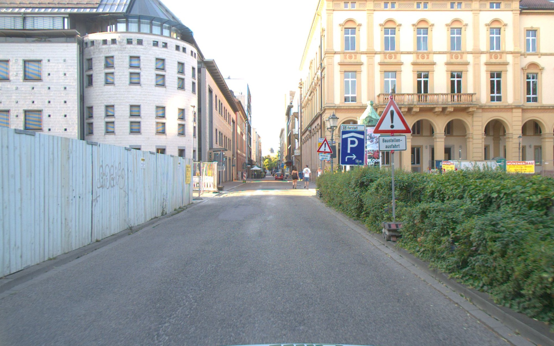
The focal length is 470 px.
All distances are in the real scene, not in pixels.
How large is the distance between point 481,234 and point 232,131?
7366 centimetres

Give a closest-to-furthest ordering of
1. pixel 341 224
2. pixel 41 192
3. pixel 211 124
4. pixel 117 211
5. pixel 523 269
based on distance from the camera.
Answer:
pixel 523 269 < pixel 41 192 < pixel 117 211 < pixel 341 224 < pixel 211 124

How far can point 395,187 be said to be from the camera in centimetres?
1174

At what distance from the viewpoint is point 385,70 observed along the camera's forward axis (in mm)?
45038

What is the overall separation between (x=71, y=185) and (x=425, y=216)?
6412 mm

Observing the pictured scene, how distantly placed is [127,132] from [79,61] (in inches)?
248

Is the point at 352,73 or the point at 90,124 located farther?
the point at 352,73

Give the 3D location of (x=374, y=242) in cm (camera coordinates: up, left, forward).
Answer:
(-147, -214, 1026)

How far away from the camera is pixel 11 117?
35.8m

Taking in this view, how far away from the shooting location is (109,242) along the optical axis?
33.5 feet

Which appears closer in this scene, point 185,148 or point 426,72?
point 185,148

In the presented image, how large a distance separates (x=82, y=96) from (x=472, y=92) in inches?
1389

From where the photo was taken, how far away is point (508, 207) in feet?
21.4

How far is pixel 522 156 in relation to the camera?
4520 centimetres

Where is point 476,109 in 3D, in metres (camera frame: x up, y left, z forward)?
(5.89, -19.22, 44.95)

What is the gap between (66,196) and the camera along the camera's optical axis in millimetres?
8449

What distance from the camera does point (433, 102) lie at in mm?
44006

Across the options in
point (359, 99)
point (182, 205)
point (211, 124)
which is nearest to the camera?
point (182, 205)

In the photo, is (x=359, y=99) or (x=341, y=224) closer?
(x=341, y=224)

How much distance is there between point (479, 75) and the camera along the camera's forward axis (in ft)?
148

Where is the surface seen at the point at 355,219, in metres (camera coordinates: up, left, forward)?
(-1.30, -2.31, 13.76)

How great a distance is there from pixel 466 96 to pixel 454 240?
135ft

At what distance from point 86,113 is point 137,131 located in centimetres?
451
